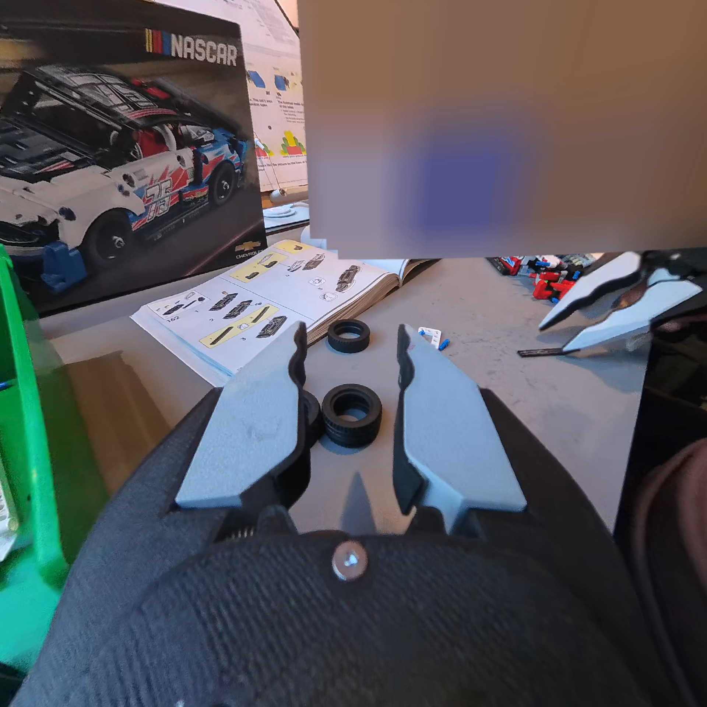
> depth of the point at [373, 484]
About 18.8 centimetres
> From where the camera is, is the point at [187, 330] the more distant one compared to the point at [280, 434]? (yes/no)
Yes
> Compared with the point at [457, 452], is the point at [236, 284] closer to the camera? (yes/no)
No
